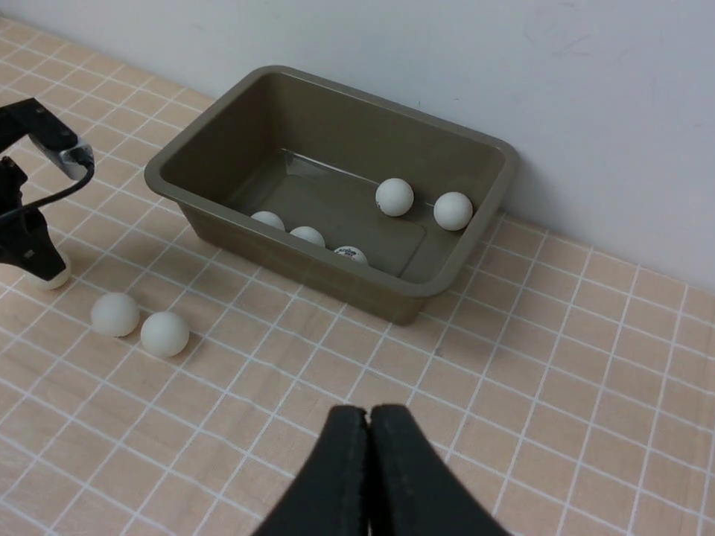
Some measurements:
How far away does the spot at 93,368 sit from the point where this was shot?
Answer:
23.1 in
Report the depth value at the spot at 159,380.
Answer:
22.9 in
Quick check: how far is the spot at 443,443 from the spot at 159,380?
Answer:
9.8 in
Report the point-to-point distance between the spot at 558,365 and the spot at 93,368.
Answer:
16.3 in
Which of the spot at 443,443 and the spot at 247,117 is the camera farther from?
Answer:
the spot at 247,117
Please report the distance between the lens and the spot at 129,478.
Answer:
20.6 in
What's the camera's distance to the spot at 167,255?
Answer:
26.7 in
